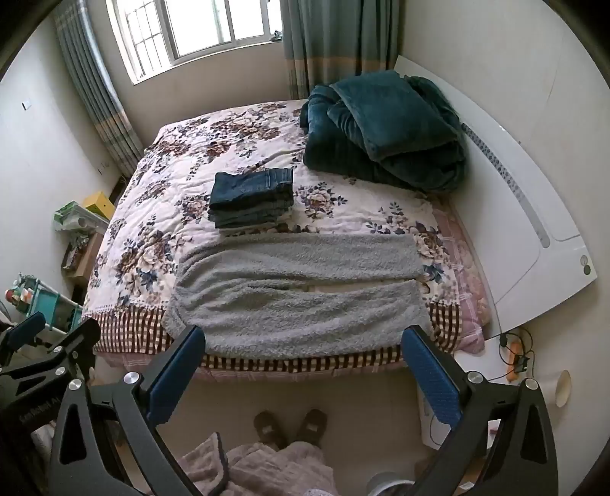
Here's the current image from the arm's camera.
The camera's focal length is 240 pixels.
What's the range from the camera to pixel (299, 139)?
roughly 1.427 m
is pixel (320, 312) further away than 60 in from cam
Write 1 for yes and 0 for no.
0
